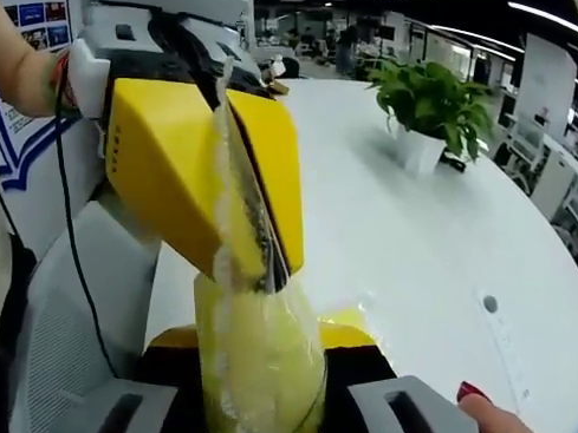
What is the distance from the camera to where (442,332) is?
0.317 meters

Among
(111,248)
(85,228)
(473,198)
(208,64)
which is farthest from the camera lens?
(473,198)

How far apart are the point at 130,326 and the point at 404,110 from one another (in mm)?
749

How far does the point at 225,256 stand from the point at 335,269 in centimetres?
39.0

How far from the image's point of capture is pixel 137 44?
56 mm

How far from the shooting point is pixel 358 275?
40.4 cm

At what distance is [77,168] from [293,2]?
5431 millimetres

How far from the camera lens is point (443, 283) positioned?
1.265 ft

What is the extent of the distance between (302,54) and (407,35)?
2523mm

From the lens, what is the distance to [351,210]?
527mm

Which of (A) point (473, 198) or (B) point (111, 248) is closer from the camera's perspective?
(B) point (111, 248)

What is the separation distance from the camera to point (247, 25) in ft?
5.304

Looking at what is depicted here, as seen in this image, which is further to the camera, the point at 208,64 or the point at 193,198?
the point at 208,64

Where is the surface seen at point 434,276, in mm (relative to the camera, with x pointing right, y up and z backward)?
(273, -110, -398)

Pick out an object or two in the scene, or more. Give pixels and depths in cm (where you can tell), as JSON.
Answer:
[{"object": "soft yellow block", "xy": [258, 379]}, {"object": "potted plant", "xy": [432, 102], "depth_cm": 47.8}]

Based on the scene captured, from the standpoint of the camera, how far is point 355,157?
0.701m

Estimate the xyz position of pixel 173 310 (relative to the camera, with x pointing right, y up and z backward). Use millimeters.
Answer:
(-176, -148, -336)

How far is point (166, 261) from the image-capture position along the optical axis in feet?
1.333
